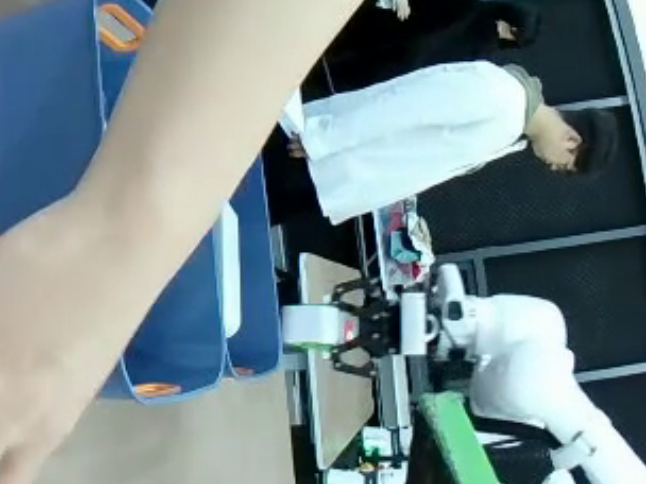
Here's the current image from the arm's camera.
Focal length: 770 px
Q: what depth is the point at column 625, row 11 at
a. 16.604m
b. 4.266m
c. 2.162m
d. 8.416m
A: b.
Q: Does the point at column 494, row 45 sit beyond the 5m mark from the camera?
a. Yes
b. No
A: b.
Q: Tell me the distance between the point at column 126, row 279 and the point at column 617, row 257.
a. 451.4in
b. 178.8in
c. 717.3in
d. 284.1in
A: b.
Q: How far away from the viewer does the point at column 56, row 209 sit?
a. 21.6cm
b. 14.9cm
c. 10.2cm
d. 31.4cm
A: d.
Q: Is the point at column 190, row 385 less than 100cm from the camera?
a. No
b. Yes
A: b.
